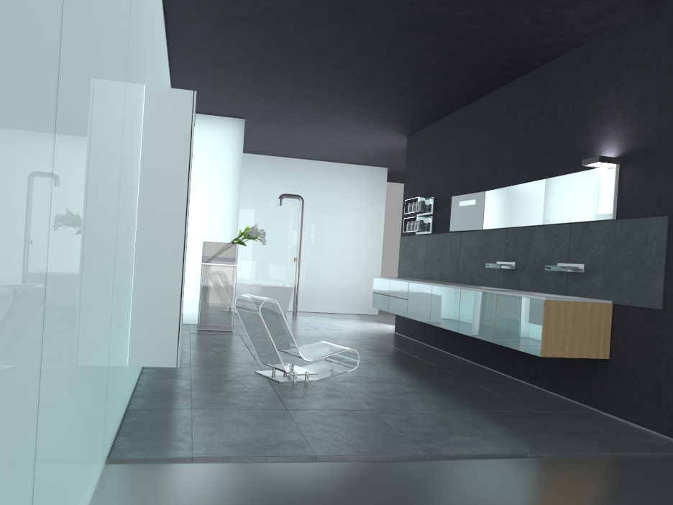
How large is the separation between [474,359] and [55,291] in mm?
7478

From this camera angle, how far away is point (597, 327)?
601 centimetres

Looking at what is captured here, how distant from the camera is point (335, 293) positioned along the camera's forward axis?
52.4ft

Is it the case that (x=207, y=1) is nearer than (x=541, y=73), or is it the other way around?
(x=207, y=1)

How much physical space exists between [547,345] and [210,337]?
18.5ft

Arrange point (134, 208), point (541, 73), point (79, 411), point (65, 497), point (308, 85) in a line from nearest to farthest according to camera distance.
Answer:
1. point (65, 497)
2. point (79, 411)
3. point (134, 208)
4. point (541, 73)
5. point (308, 85)

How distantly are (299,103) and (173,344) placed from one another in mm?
6097

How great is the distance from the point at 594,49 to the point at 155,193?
15.4 ft

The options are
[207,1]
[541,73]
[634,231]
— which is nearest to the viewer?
[634,231]

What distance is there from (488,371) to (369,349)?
6.59ft

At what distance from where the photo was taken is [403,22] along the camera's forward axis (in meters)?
6.61

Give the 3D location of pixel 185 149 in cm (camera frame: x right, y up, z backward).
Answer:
(-121, 82, -512)

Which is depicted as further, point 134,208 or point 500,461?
point 134,208

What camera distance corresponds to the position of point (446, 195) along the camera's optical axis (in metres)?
10.3

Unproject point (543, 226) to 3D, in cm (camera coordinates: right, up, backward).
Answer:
(239, 29, -732)

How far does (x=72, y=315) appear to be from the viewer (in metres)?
2.42

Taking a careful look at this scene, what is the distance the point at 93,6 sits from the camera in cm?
246

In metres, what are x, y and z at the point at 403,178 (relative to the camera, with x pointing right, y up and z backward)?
(1.88, 2.10, -18.08)

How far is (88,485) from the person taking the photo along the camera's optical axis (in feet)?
10.3

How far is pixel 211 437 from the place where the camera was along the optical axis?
14.6 ft

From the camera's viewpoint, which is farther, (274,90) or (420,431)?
(274,90)

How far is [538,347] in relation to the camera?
592cm

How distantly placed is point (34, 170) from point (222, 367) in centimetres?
581
